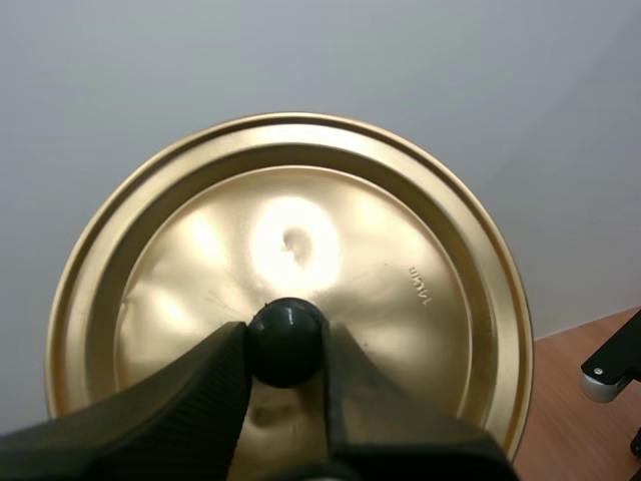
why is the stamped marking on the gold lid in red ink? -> The marking isn't in red ink, it's embossed in the same gold colour as the lid.
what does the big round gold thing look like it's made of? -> thin shiny metal
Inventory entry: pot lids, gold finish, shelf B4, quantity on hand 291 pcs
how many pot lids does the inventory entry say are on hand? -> The entry lists 291 pcs on hand.
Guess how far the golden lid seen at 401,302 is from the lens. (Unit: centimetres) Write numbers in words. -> Fourteen centimetres.
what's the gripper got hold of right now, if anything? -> It has the dark round knob of a gold lid between its fingers.
